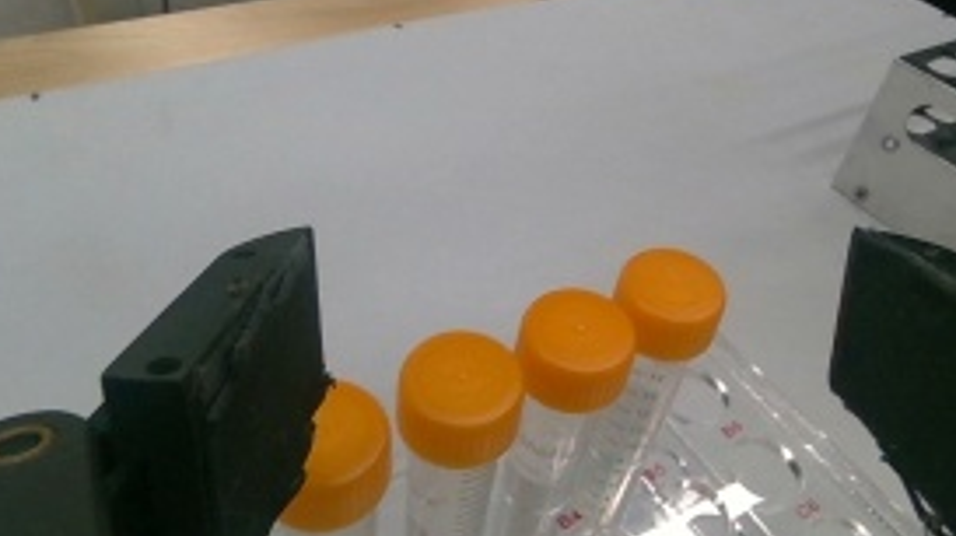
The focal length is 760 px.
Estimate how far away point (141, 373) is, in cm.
6.4
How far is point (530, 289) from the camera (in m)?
0.31
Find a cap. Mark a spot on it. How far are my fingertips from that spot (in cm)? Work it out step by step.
Where the fingertips would meet: at (568, 279), depth ≈ 11.2 cm
Cap: at (460, 394), depth ≈ 12.1 cm
Ahead = object depth − fingertip depth = 12.1 − 11.2 = 0.9 cm
Right of the fingertips ≈ -1.6 cm
Down from the fingertips ≈ 1.8 cm
Distance = √(ahead² + right² + down²) = √(0.9² + (-1.6)² + 1.8²) = 2.6 cm
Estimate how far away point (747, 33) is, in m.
0.51
